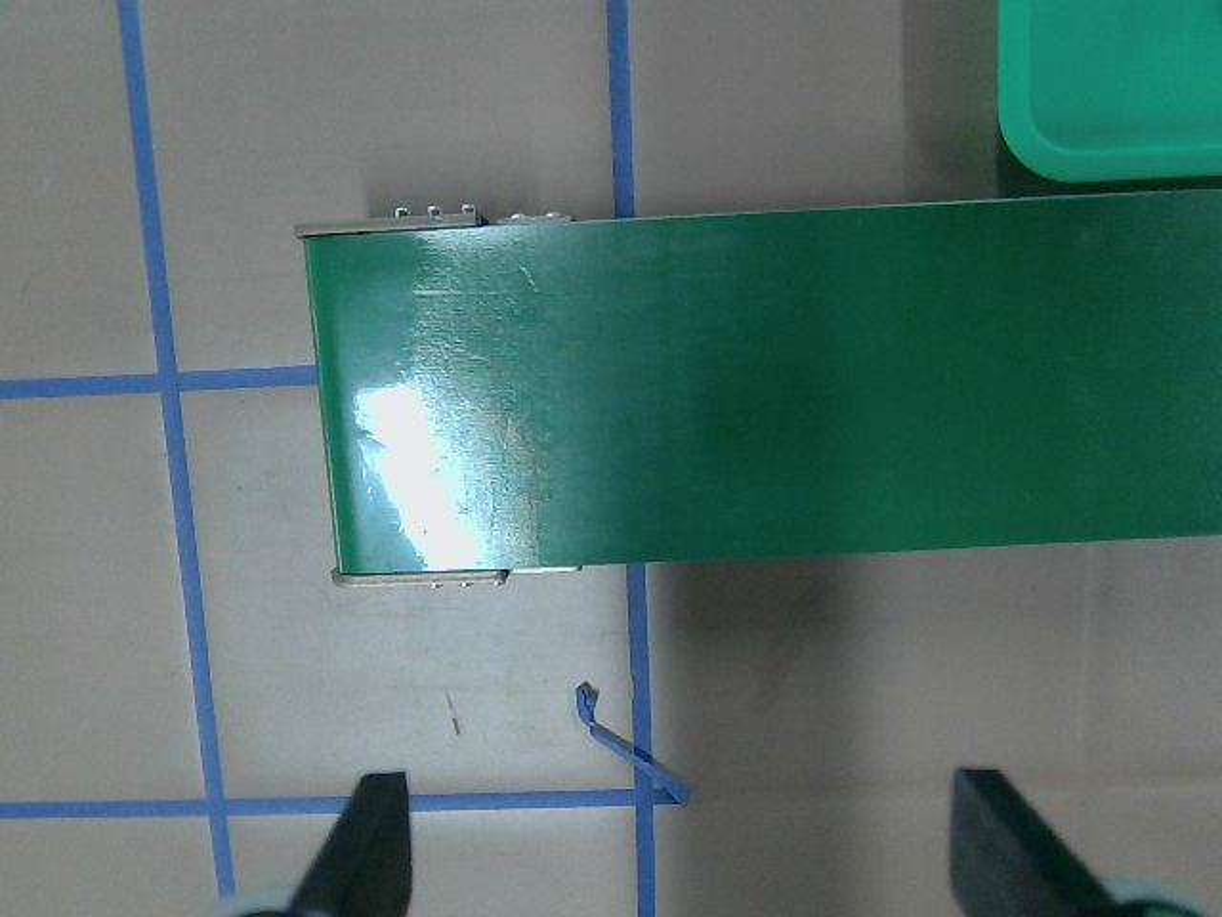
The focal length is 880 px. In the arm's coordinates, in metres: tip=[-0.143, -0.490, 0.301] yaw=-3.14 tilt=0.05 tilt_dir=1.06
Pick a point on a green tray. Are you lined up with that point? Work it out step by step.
Green tray: at (1110, 85)
Spot straight below the gripper: (657, 513)
Error right in the picture ≈ 0.222 m
Error up in the picture ≈ 0.197 m
Picture right, in the arm's axes = (cos(yaw), sin(yaw)) = (cos(-3.14), sin(-3.14)) = (-1.000, -0.002)
Picture up, in the arm's axes = (-sin(yaw), cos(yaw)) = (0.002, -1.000)
Move = error right × picture right + error up × picture up = 0.222 × (-1.000, -0.002) + 0.197 × (0.002, -1.000) = (-0.222, -0.197) m
Goal = tip + move = (-0.143, -0.490) + (-0.222, -0.197) = (-0.365, -0.687) m
Distance to move = √((-0.222)² + (-0.197)²) = 0.297 m
Lined up (within 0.02 m)? 0.297 ≥ 0.02, so no
